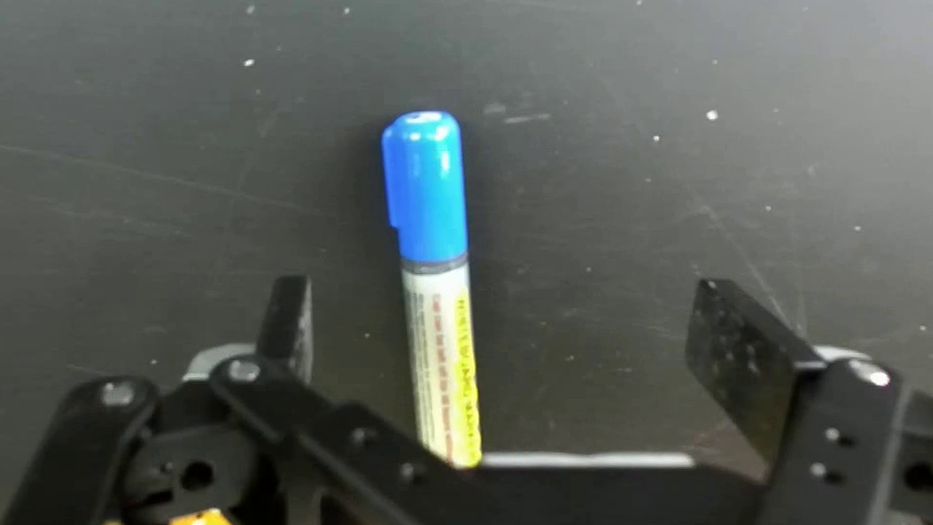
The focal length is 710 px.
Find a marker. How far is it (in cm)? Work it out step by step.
Position in the image: (422, 156)
Endpoints: (404, 292), (468, 287)
Apparent size = √((468 − 404)² + (292 − 287)²) = 64 px
Actual size ≈ 1.7 cm
Depth = focal length × actual size / apparent size = 710 × 1.7 / 64 = 18.9 cm
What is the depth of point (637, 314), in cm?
20.7
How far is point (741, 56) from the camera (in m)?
0.181
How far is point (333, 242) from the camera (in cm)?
20.1
